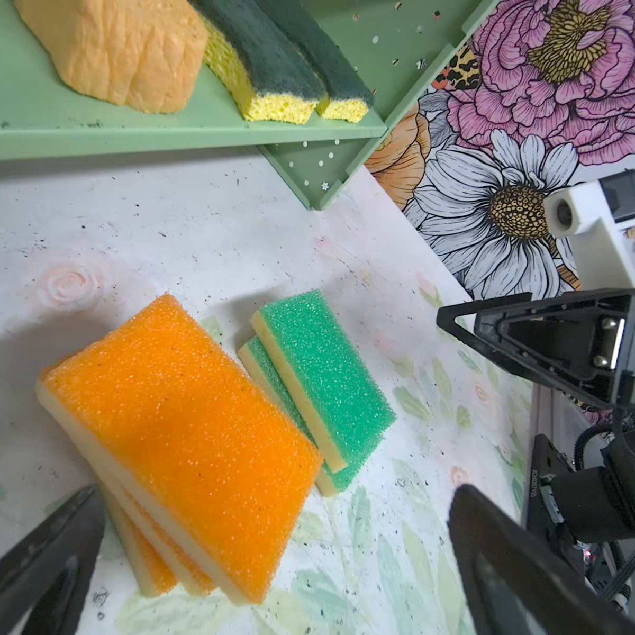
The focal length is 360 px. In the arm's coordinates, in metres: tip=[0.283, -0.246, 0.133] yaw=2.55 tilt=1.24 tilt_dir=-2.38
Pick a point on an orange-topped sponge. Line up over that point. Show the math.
Orange-topped sponge: pixel (215, 464)
Going straight down, the gripper lands at: (166, 560)
Error right in the picture ≈ 0.006 m
Error up in the picture ≈ 0.029 m
Picture right, in the arm's axes = (cos(yaw), sin(yaw)) = (cos(2.55), sin(2.55)) = (-0.830, 0.558)
Picture up, in the arm's axes = (-sin(yaw), cos(yaw)) = (-0.558, -0.830)
Move = error right × picture right + error up × picture up = 0.006 × (-0.830, 0.558) + 0.029 × (-0.558, -0.830) = (-0.021, -0.021) m
Target = tip + move = (0.283, -0.246) + (-0.021, -0.021) = (0.262, -0.267) m
Length of the move = √((-0.021)² + (-0.021)²) = 0.030 m
Lined up already (within 0.02 m)? 0.030 ≥ 0.02, so no
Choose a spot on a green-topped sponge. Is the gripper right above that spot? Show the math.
Green-topped sponge: pixel (346, 102)
Going straight down, the gripper lands at: (166, 560)
Error right in the picture ≈ 0.048 m
Error up in the picture ≈ 0.260 m
Picture right, in the arm's axes = (cos(yaw), sin(yaw)) = (cos(2.55), sin(2.55)) = (-0.830, 0.558)
Picture up, in the arm's axes = (-sin(yaw), cos(yaw)) = (-0.558, -0.830)
Move = error right × picture right + error up × picture up = 0.048 × (-0.830, 0.558) + 0.260 × (-0.558, -0.830) = (-0.185, -0.189) m
Target = tip + move = (0.283, -0.246) + (-0.185, -0.189) = (0.098, -0.435) m
Length of the move = √((-0.185)² + (-0.189)²) = 0.264 m
Lined up (within 0.02 m)? 0.264 ≥ 0.02, so no
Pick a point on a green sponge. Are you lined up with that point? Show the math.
Green sponge: pixel (342, 404)
Going straight down, the gripper lands at: (166, 560)
Error right in the picture ≈ 0.104 m
Error up in the picture ≈ 0.091 m
Picture right, in the arm's axes = (cos(yaw), sin(yaw)) = (cos(2.55), sin(2.55)) = (-0.830, 0.558)
Picture up, in the arm's axes = (-sin(yaw), cos(yaw)) = (-0.558, -0.830)
Move = error right × picture right + error up × picture up = 0.104 × (-0.830, 0.558) + 0.091 × (-0.558, -0.830) = (-0.137, -0.017) m
Target = tip + move = (0.283, -0.246) + (-0.137, -0.017) = (0.146, -0.263) m
Length of the move = √((-0.137)² + (-0.017)²) = 0.138 m
Lined up (within 0.02 m)? 0.138 ≥ 0.02, so no
